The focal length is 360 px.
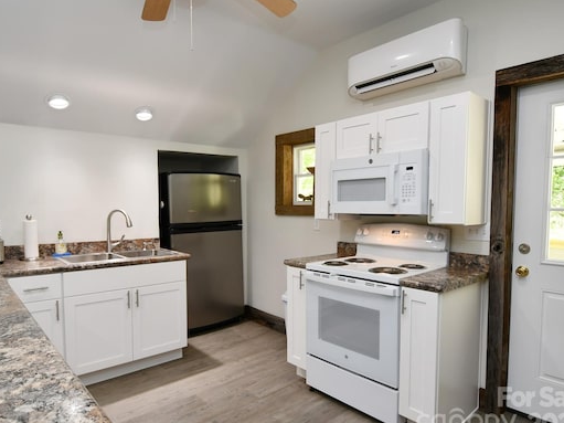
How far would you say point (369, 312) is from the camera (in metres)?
2.14

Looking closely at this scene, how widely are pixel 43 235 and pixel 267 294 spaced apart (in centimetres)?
217

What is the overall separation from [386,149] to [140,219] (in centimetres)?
225

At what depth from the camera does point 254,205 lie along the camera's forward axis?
3.96m

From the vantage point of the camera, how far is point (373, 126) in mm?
2460

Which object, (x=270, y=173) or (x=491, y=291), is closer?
(x=491, y=291)

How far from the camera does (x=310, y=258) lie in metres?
2.78

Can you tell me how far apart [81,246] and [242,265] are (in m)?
1.62

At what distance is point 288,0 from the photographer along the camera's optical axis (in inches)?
70.6

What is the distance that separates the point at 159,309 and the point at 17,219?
4.25 ft

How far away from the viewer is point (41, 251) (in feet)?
8.86

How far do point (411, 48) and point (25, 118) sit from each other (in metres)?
2.81

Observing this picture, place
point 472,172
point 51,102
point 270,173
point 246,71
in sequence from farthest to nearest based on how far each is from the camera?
point 270,173 → point 246,71 → point 51,102 → point 472,172

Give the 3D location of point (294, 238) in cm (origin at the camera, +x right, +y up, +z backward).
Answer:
(11, -26, -350)

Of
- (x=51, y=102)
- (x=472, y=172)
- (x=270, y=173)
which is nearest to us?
(x=472, y=172)

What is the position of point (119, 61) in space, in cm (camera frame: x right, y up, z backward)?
(-117, 108, -250)

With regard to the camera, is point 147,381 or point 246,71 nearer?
point 147,381

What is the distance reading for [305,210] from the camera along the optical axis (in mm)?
3355

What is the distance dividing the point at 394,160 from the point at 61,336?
8.18 ft

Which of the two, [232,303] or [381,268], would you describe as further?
[232,303]

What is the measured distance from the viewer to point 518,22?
2.17 meters

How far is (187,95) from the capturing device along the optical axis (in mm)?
3051

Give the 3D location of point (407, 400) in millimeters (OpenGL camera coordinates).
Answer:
(683, -1032, -1983)
